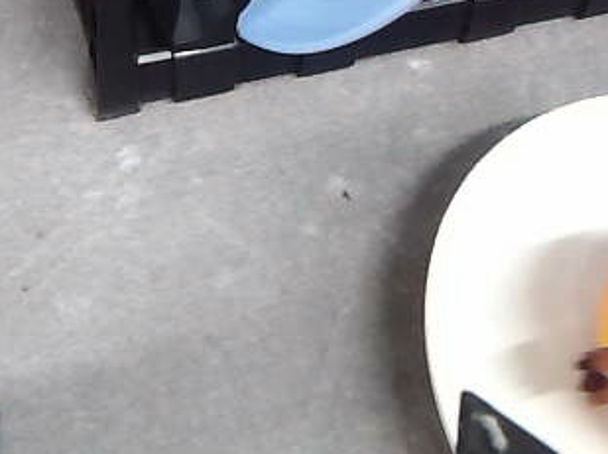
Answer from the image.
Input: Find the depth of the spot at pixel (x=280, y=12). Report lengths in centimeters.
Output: 31.8 centimeters
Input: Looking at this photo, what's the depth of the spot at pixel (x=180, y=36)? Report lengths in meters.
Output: 0.318 meters
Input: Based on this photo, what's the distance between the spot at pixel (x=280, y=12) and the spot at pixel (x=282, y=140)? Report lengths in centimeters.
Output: 4.8 centimeters
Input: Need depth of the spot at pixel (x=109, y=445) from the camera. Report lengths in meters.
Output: 0.275 meters
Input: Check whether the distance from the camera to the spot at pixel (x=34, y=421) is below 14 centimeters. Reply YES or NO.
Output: NO
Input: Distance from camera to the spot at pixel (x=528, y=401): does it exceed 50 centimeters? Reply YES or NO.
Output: NO
